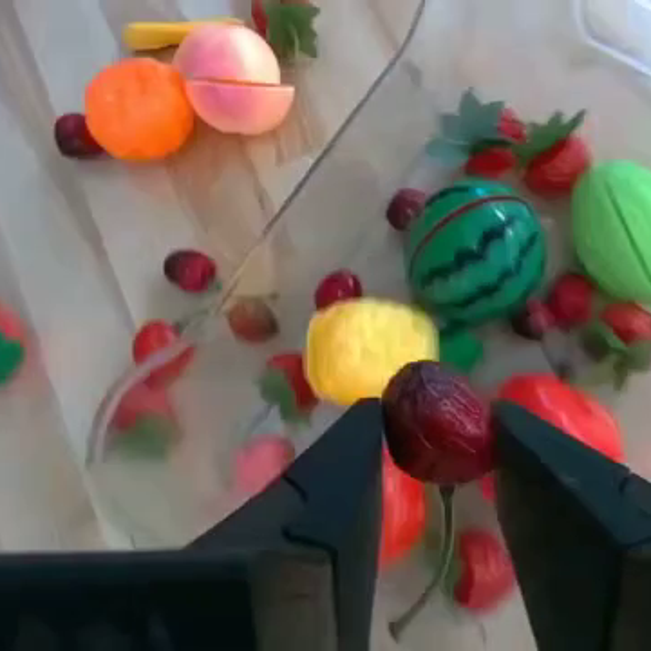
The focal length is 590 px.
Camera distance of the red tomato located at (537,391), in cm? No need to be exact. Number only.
23
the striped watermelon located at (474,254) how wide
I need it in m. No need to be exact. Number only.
0.06
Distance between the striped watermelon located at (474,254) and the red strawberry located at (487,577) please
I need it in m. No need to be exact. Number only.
0.13
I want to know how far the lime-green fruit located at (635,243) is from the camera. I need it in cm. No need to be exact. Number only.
25
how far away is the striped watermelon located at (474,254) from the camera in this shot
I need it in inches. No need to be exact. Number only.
9
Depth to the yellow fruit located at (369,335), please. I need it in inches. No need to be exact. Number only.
9
